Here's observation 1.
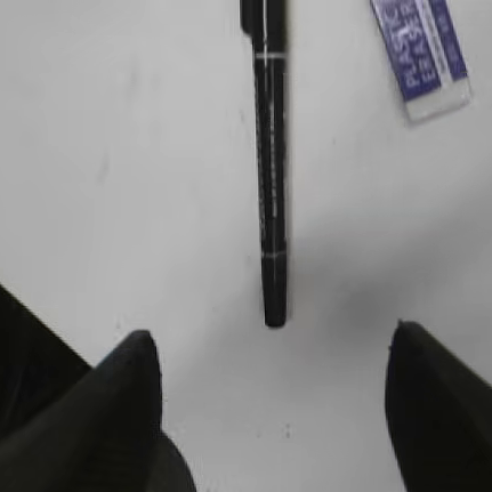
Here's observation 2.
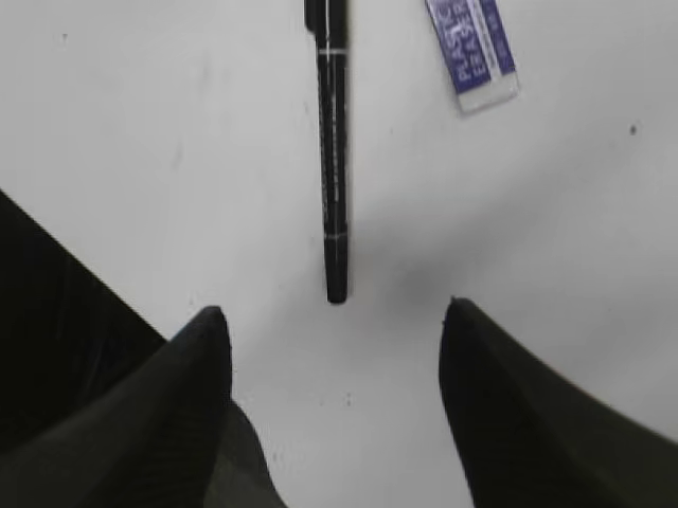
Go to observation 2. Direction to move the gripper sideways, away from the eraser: left.
